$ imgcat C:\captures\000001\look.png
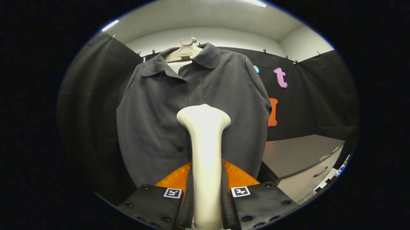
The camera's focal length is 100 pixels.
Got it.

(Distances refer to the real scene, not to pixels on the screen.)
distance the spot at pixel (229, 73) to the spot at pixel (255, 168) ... 11.7 inches
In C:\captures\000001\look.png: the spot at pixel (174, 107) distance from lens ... 9.9 inches
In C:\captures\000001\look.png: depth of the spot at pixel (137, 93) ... 10.0 inches
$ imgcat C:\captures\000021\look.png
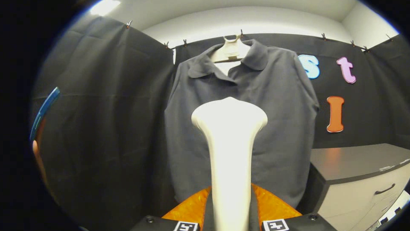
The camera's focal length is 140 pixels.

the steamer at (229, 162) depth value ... 4.5 inches
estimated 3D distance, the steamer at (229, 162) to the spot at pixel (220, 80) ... 12.6 inches
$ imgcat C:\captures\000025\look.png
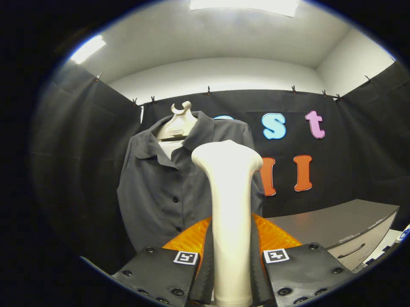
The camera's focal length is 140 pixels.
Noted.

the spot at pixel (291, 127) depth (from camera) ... 37.4 inches
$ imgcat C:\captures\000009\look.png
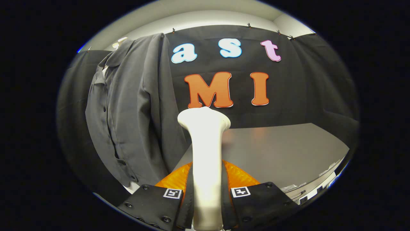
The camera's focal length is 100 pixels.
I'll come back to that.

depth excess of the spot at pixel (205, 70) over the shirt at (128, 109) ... 21.5 inches
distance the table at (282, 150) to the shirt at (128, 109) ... 16.2 inches
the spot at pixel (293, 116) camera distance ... 30.9 inches
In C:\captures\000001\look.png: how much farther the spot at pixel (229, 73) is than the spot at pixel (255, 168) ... 1.9 inches
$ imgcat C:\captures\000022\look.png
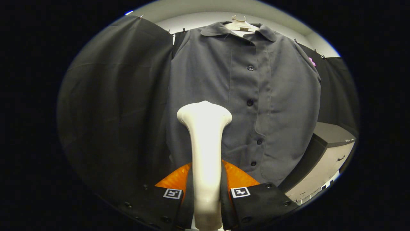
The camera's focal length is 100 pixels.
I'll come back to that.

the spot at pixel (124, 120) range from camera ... 19.8 inches
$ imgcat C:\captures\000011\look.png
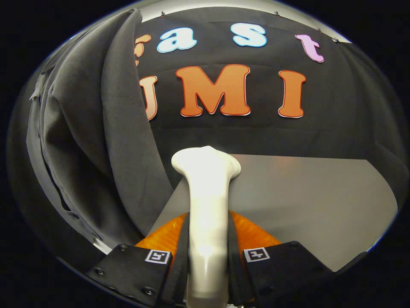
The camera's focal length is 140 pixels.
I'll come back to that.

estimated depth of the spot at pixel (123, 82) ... 4.1 inches
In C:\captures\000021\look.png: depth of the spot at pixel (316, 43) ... 31.1 inches
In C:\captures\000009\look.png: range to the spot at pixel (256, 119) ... 33.2 inches
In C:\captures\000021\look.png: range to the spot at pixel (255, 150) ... 12.6 inches
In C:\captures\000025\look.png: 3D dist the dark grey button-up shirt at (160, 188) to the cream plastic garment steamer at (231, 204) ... 11.8 inches
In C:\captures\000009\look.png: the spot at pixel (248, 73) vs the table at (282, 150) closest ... The table at (282, 150)
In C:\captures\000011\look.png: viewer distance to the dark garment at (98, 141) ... 4.0 inches
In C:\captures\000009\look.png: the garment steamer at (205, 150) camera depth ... 4.8 inches
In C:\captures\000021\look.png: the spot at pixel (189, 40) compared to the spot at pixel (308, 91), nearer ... The spot at pixel (308, 91)
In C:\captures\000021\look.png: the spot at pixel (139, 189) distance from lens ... 28.4 inches
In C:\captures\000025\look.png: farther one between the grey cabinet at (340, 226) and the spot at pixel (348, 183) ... The spot at pixel (348, 183)
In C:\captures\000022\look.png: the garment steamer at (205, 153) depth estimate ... 4.6 inches
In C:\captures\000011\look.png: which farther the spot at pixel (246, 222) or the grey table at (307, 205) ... The grey table at (307, 205)
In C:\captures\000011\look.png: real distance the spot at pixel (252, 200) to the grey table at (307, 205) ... 3.6 inches
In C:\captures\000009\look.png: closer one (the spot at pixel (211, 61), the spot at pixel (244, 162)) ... The spot at pixel (244, 162)
